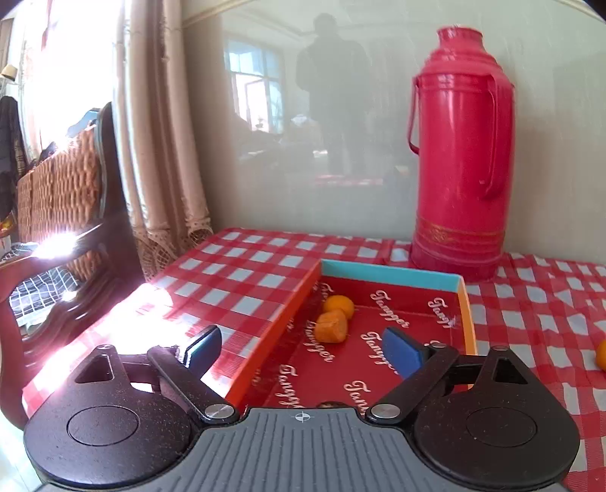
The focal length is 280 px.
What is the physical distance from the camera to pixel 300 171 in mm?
547

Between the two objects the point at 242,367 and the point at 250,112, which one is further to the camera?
the point at 250,112

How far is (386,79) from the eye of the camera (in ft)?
1.331

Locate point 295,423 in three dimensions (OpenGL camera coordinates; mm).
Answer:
(-2, -37, -58)

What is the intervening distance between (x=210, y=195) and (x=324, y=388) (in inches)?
22.22

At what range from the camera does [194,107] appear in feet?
1.873

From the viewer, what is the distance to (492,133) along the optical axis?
9.51 inches

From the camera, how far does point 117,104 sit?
461mm

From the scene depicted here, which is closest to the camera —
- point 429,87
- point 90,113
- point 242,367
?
point 242,367

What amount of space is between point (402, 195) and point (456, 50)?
285mm

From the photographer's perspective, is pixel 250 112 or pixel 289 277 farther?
pixel 250 112

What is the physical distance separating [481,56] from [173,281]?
0.559 meters

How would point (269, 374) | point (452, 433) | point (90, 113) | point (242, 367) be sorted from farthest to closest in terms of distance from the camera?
1. point (90, 113)
2. point (269, 374)
3. point (242, 367)
4. point (452, 433)

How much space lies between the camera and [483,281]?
13.86 inches

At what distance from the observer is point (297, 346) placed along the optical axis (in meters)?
0.284

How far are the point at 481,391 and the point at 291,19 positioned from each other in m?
0.623

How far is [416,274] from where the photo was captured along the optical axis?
29.5cm

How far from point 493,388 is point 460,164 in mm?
318

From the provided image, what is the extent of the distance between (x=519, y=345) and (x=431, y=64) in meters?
0.358

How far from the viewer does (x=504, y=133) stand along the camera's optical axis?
24.7cm

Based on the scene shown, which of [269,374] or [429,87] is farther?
[429,87]

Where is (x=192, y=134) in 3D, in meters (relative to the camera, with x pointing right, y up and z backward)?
(-0.244, 0.282, -0.549)

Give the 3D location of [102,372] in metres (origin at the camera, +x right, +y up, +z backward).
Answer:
(-0.068, -0.038, -0.074)
